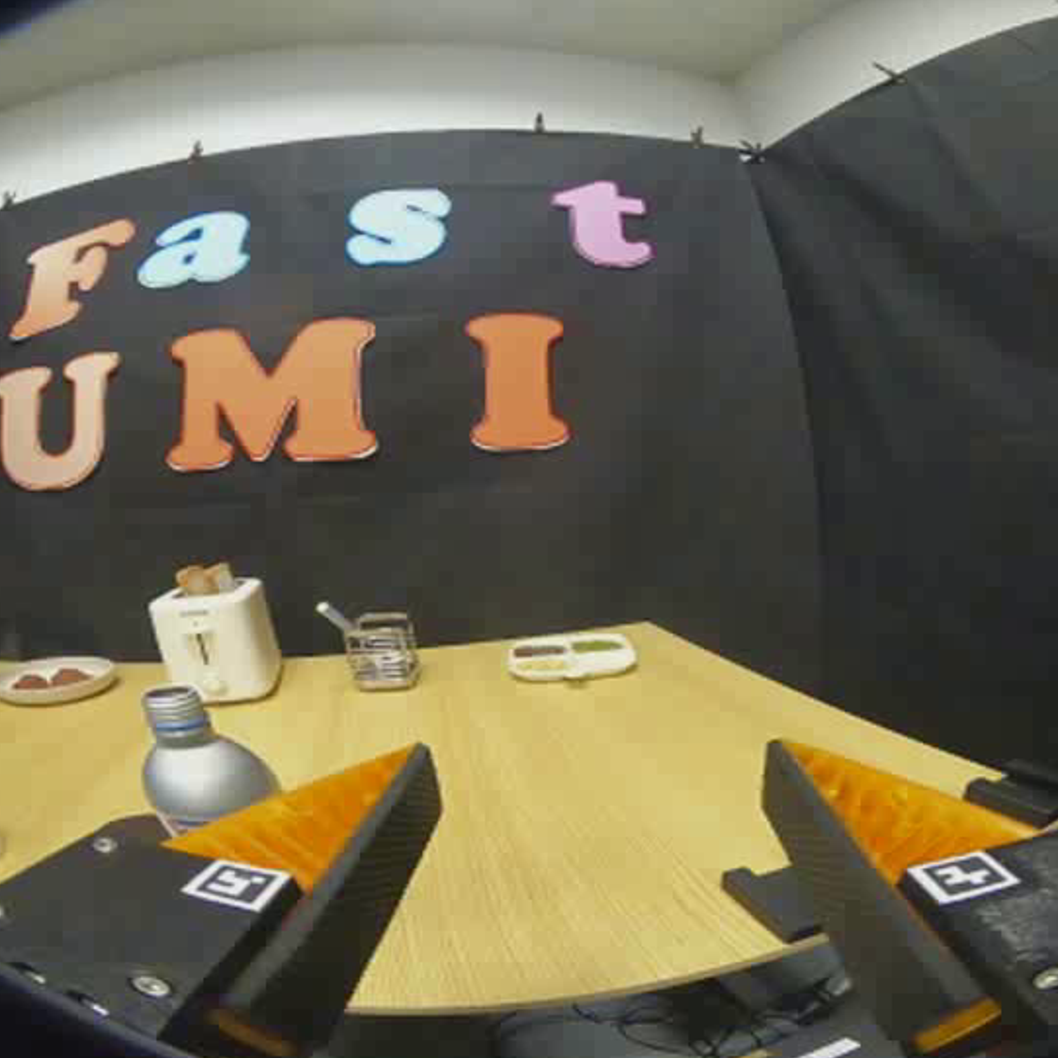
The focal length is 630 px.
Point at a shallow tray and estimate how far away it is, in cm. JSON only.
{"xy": [573, 656], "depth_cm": 85.6}
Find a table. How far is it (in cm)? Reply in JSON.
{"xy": [564, 822], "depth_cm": 41.7}
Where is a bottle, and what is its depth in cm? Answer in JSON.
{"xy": [202, 763], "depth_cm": 23.4}
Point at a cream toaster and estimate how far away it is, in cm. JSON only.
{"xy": [216, 636], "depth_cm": 66.9}
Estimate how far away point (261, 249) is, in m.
0.953
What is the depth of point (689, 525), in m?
1.137
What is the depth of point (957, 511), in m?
0.909
